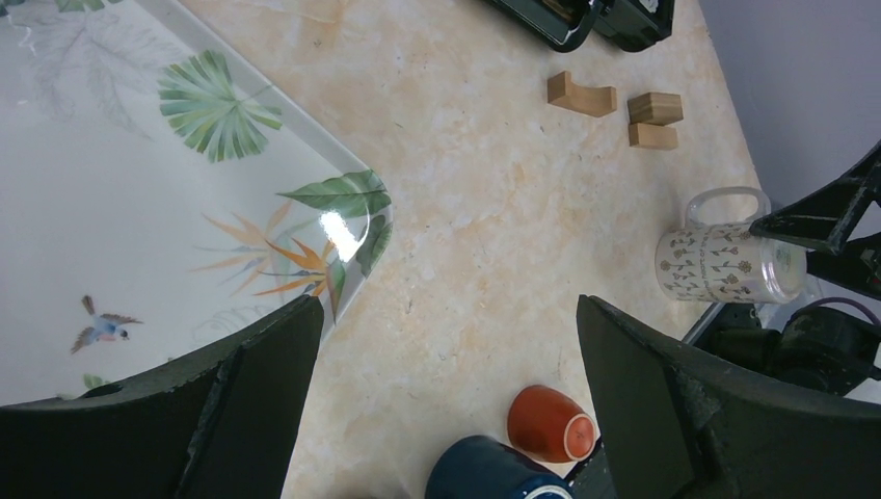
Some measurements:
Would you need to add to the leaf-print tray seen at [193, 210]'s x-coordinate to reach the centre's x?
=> Yes.
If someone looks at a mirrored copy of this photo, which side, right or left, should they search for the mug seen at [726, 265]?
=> Left.
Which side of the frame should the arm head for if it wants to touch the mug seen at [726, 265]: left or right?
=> Right.
